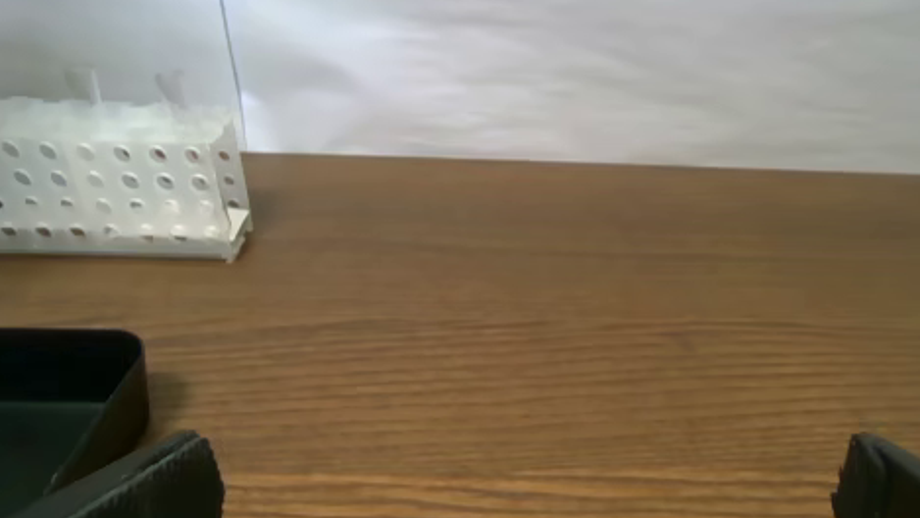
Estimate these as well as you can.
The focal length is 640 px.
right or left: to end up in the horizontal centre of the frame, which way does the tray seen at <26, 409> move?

right

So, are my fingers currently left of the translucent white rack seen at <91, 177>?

no

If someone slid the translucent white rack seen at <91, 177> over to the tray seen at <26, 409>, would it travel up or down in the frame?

down

